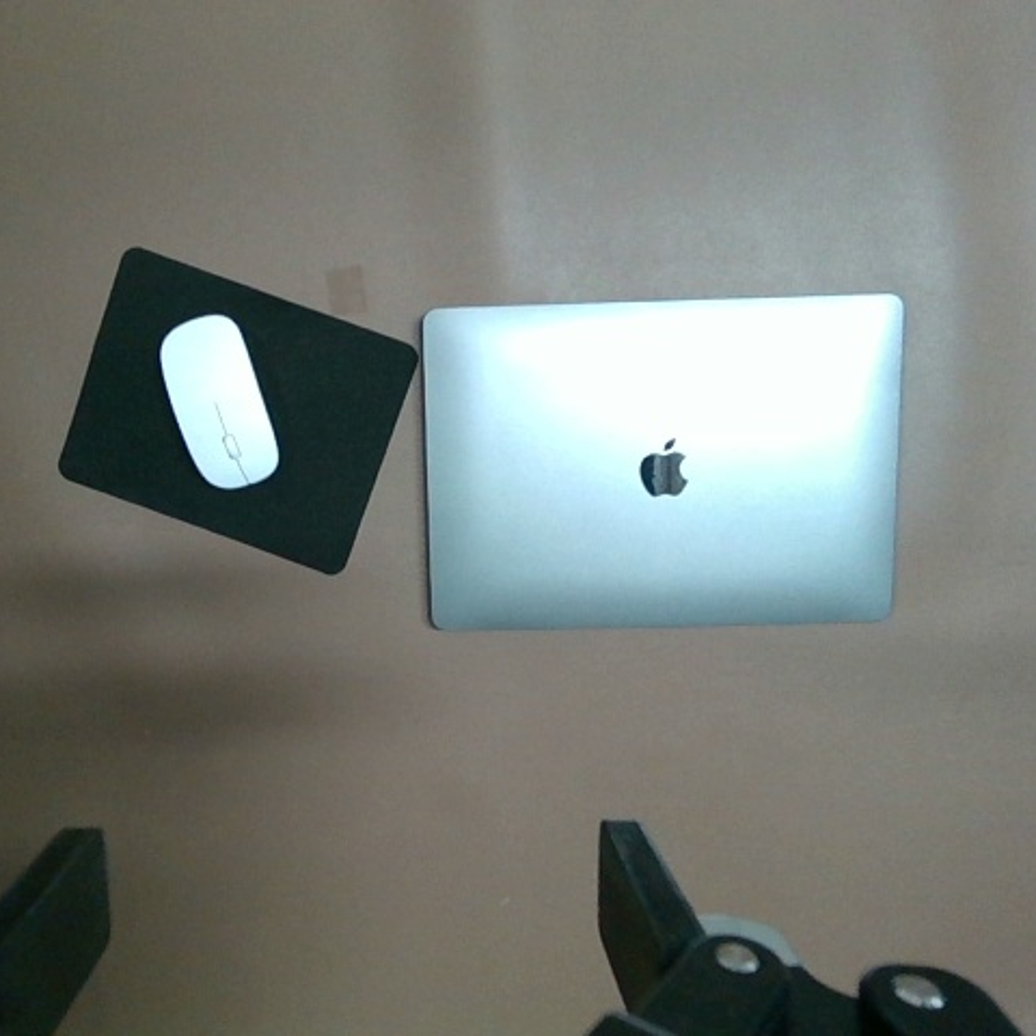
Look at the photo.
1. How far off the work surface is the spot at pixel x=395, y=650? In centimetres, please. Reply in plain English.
Its height is 0.0 centimetres.
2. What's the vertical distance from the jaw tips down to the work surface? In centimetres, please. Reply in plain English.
I'd estimate 39.9 centimetres.
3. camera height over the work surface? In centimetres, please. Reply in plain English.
The camera is at 55.3 centimetres.
